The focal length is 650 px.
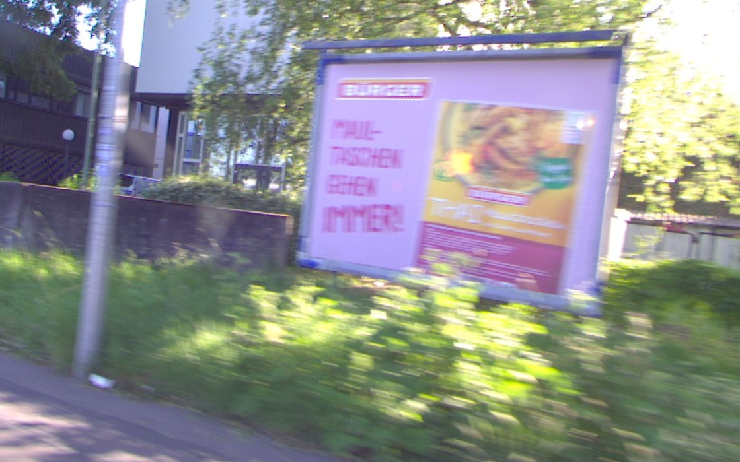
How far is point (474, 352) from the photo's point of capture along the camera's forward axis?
15.1ft

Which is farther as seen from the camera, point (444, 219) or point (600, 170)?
point (444, 219)

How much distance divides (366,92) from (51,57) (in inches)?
786

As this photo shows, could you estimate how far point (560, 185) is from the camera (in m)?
7.63

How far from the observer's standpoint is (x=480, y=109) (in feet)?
26.2

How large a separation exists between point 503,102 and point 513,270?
6.21ft

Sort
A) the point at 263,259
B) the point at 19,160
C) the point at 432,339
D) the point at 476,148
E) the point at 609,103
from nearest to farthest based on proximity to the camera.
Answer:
the point at 432,339 → the point at 609,103 → the point at 476,148 → the point at 263,259 → the point at 19,160

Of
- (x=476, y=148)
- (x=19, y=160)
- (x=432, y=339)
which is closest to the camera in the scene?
(x=432, y=339)

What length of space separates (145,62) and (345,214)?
19152 millimetres

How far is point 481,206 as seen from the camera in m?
7.99

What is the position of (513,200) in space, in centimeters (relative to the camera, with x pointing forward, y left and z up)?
(784, -163, 34)

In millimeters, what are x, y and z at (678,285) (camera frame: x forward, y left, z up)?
(7433, -3254, -558)

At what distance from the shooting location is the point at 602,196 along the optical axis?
290 inches

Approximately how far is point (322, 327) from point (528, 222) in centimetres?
359

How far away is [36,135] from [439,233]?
27.4m

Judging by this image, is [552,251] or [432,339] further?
[552,251]

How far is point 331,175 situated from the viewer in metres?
8.82

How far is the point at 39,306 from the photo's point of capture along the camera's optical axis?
18.2 ft

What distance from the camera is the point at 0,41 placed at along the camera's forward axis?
2259 cm

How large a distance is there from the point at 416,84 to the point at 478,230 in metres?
1.93

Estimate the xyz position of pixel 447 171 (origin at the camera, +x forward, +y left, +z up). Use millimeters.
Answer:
(8151, -924, 697)

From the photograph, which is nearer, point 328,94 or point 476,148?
point 476,148

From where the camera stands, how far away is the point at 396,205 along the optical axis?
8.43 metres
